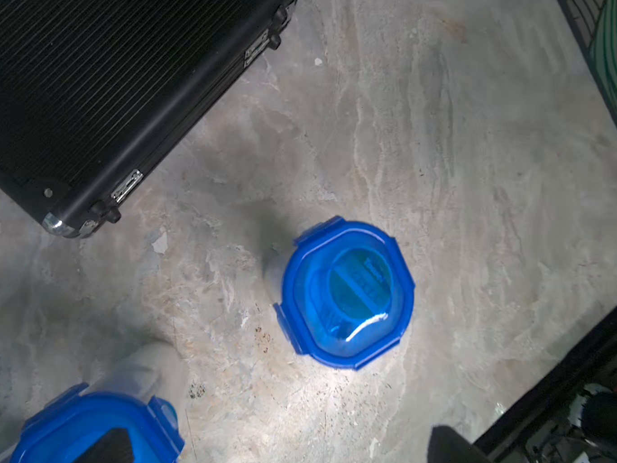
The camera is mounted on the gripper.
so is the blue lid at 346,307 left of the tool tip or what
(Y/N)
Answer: N.
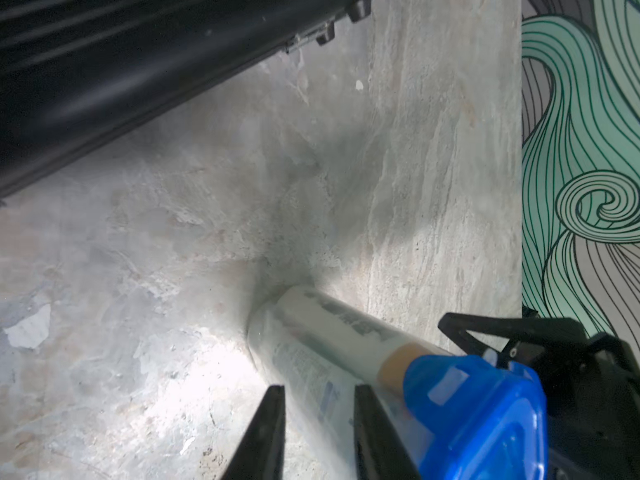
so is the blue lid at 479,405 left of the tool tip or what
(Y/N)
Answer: N.
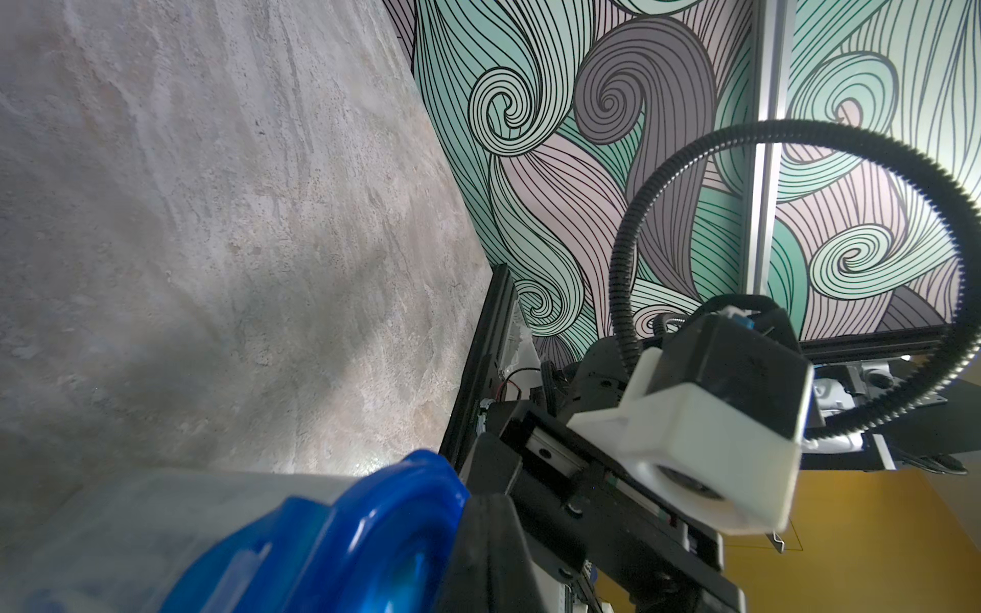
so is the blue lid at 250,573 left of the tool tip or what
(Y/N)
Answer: Y.
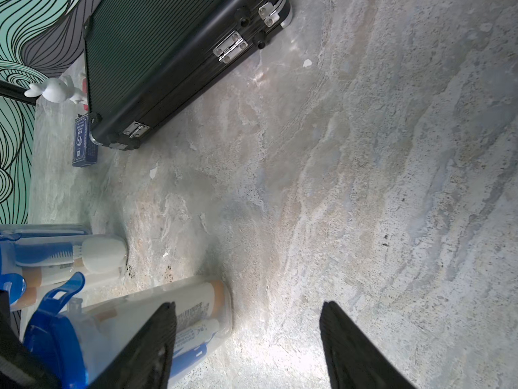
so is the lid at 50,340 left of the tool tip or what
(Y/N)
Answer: Y.
